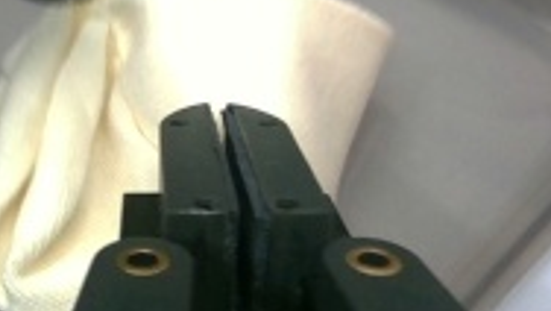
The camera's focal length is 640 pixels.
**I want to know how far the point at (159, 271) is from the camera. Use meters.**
0.063 meters

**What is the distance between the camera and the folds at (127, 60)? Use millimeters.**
109 millimeters

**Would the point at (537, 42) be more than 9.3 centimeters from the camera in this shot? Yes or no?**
yes

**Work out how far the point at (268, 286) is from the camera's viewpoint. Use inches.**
2.9 inches

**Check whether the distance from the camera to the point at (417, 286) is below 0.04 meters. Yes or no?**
no

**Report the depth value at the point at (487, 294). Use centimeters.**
13.6 centimeters

